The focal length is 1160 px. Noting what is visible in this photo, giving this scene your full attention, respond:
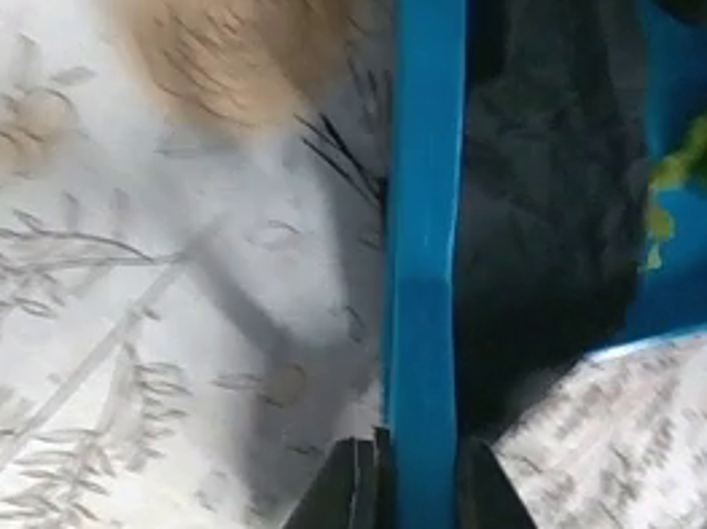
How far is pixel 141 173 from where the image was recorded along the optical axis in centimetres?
20.0

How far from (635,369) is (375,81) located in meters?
0.122

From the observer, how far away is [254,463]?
0.782ft

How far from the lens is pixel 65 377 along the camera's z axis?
0.206 metres

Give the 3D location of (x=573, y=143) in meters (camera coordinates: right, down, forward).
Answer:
(0.041, -0.022, 0.213)

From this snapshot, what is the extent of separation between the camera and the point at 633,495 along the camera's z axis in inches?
12.67

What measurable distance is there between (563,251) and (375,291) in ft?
0.131

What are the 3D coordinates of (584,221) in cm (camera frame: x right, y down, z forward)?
(4.5, -0.8, 22.2)

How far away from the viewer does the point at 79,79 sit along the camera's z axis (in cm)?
18.7

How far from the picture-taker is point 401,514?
0.391 ft

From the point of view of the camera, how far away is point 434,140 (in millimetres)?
144

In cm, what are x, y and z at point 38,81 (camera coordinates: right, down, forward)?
(-4.8, -2.8, 18.4)

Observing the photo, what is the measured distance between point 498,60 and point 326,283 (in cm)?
5.9

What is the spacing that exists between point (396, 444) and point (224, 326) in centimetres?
9.8

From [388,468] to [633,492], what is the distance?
0.699 feet

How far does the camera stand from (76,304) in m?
0.202

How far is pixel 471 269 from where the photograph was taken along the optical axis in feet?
0.686
